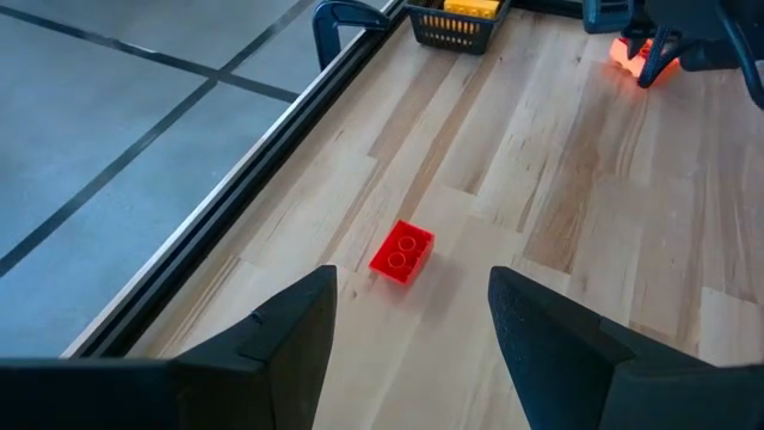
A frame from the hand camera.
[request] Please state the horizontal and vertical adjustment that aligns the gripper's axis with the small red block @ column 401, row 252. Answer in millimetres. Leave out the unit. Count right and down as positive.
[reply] 2, 68
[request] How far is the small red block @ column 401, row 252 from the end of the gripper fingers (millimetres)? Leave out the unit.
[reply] 183
